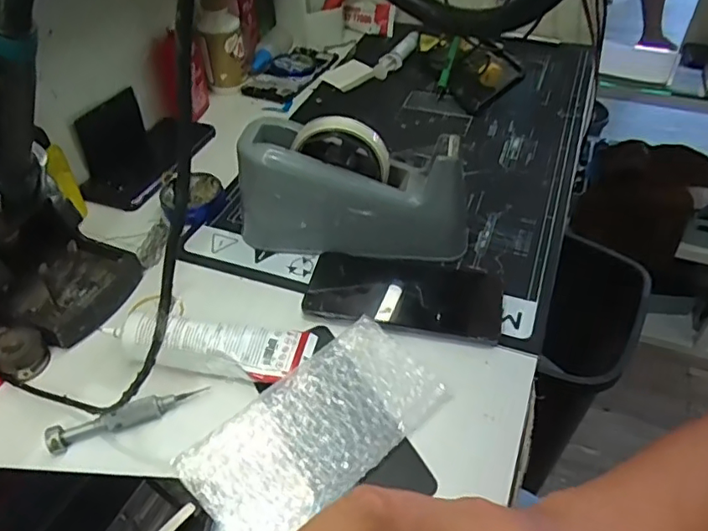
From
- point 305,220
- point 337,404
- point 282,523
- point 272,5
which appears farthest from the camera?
point 272,5

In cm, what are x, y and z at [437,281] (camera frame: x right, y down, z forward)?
(7.6, 1.5, 52.0)

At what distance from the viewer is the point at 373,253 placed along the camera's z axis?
53.2 centimetres

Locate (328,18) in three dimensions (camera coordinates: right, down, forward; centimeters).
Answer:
(-3.7, -36.1, 84.2)

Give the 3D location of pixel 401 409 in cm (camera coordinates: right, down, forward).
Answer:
(3.3, 10.1, 40.1)

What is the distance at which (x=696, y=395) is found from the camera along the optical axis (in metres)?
1.344

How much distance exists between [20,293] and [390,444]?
1.125ft

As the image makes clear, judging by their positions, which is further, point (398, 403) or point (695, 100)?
point (695, 100)

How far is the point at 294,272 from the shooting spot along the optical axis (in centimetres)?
51.4

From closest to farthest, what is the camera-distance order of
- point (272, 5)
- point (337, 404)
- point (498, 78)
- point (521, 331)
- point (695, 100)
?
point (337, 404)
point (521, 331)
point (498, 78)
point (272, 5)
point (695, 100)

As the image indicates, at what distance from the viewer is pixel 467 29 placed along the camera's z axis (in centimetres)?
40.8

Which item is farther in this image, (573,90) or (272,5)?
(272,5)

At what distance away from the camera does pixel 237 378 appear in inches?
16.74

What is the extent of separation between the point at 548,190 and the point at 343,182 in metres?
0.231

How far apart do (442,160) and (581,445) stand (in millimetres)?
983

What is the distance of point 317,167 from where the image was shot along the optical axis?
486 mm

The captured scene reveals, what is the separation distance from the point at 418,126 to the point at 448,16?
0.970ft

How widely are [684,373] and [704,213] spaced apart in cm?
41.6

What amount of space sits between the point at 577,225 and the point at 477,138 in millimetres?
675

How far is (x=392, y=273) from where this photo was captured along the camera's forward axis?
531mm

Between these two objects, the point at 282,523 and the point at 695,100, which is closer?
the point at 282,523

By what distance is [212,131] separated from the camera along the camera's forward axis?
69.8 cm

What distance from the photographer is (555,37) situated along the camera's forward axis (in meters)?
0.833
